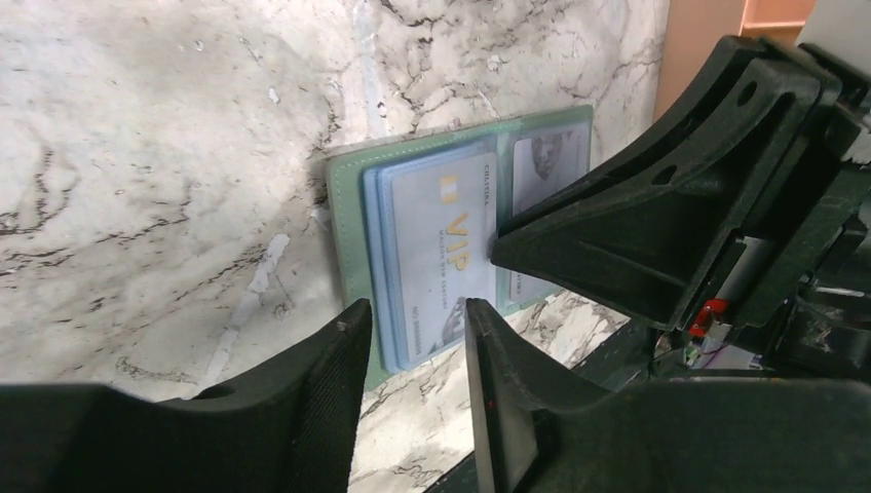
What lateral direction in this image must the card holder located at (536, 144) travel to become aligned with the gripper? left
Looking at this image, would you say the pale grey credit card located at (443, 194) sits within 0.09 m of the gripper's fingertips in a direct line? yes
